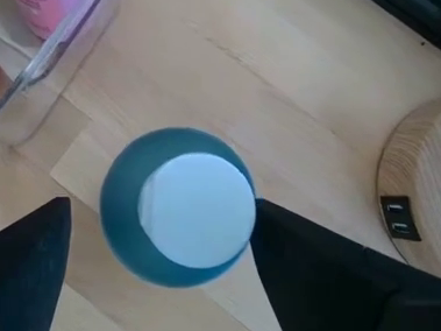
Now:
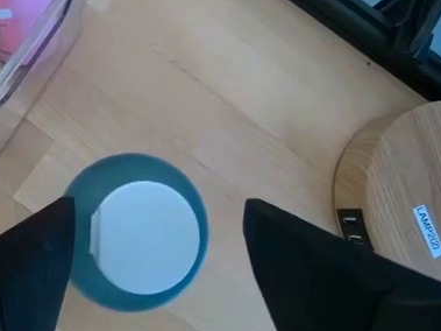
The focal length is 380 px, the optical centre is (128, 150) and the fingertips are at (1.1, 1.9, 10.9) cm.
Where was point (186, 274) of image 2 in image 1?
[237, 253]
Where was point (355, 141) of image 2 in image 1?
[404, 125]
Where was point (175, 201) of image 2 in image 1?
[229, 173]
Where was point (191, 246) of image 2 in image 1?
[244, 221]
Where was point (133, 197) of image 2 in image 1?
[186, 170]
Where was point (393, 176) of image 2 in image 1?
out of view
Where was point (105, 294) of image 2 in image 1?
[153, 266]
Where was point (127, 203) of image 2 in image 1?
[182, 176]
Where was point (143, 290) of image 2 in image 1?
[193, 264]
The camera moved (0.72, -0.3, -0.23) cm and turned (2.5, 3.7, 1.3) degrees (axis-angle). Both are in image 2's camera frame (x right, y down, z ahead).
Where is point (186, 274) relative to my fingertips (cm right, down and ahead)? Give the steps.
Match in image 1: (237, 253)
Lens distortion: small
With the camera's turn undone = (237, 253) rotated by (-2.5, -3.7, -1.3) degrees = (215, 267)
Disparity in x = 215 - 186 = 29 px
Pixels from centre = 215 - 128 = 87 px
Depth = (focal length * move right - pixels from centre * move ahead) / disparity = (380 * 0.72 - 87 * (-0.23)) / 29 = (273.6 - (-20.01)) / 29 = 293.61 / 29 = 10.1 cm
Right of the camera = (x - centre x) * depth / focal length = (186 - 128) * 10.1 / 380 = 1.5 cm
Down from the camera = (y - centre y) * depth / focal length = (274 - 150) * 10.1 / 380 = 3.3 cm
Offset = (right, down, depth) - fingertips = (1.5, 3.3, 10.1) - (1.1, 1.9, 10.9) = (0.4, 1.4, -0.8) cm
Between the fingers? maybe
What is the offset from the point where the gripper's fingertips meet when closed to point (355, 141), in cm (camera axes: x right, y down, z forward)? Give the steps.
Match in image 1: (404, 125)
Lens distortion: small, but the point shifts too little to triangulate reliably
Depth by eye ~ 27.2 cm
Right of the camera ~ 16.4 cm
Down from the camera ~ -0.6 cm
Offset = (right, down, depth) - fingertips = (16.4, -0.6, 27.2) - (1.1, 1.9, 10.9) = (15.3, -2.5, 16.3) cm
Between the fingers? no
